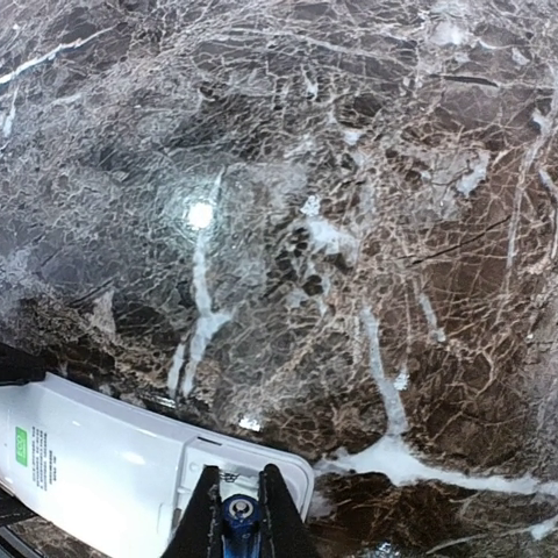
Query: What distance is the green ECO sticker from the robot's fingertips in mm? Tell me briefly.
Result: 84 mm, roughly.
